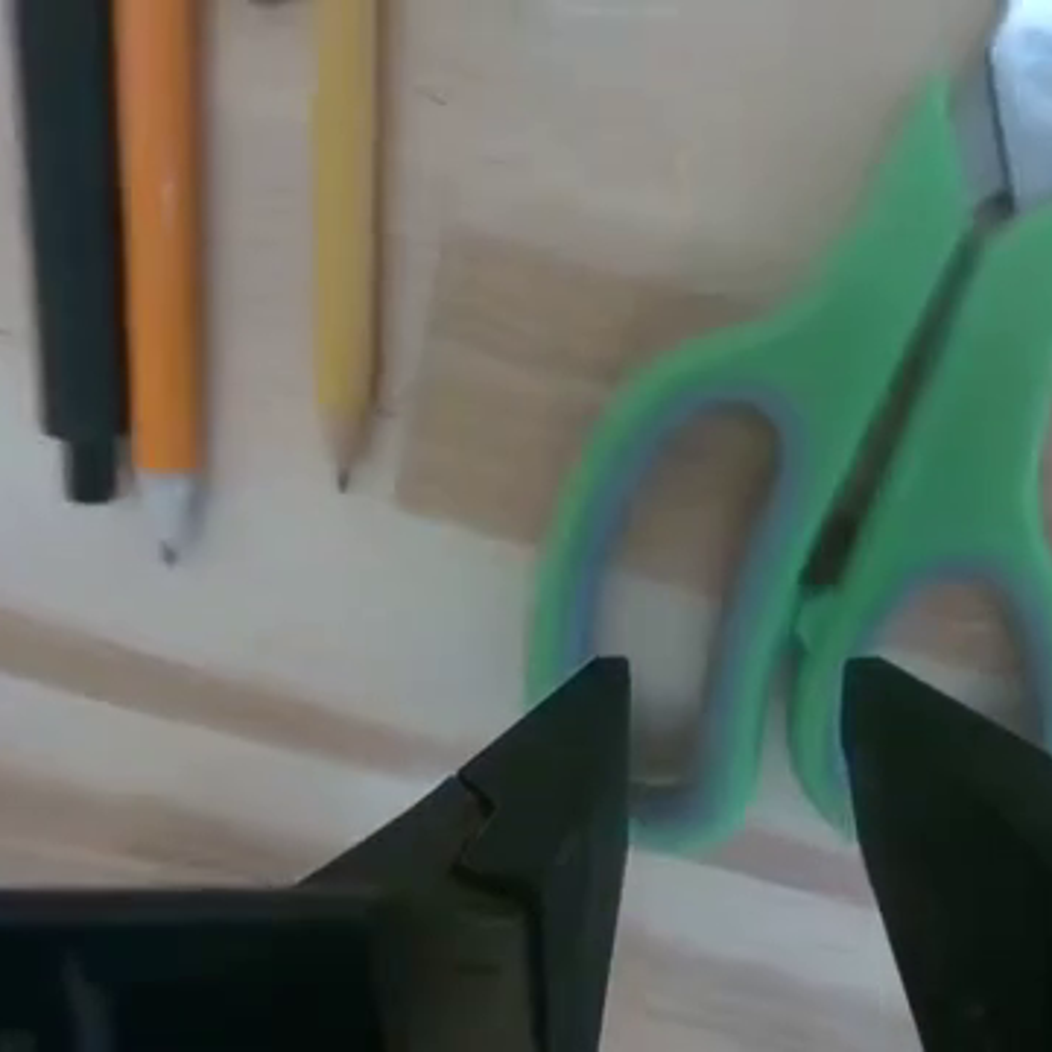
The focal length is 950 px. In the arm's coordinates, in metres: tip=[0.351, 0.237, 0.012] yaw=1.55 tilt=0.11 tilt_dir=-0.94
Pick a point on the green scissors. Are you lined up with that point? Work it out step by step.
Green scissors: at (881, 498)
Going straight down, the gripper lands at: (741, 638)
Offset right in the picture ~ 0.016 m
Offset up in the picture ~ 0.018 m
Picture right, in the arm's axes = (cos(yaw), sin(yaw)) = (cos(1.55), sin(1.55)) = (0.021, 1.000)
Picture up, in the arm's axes = (-sin(yaw), cos(yaw)) = (-1.000, 0.021)
Move = offset right * picture right + offset up * picture up = 0.016 * (0.021, 1.000) + 0.018 * (-1.000, 0.021) = (-0.018, 0.016) m
Target = tip + move = (0.351, 0.237) + (-0.018, 0.016) = (0.333, 0.253) m
Distance to move = sqrt((-0.018)**2 + 0.016**2) = 0.024 m
Lined up (within 0.02 m)? 0.024 >= 0.02, so no
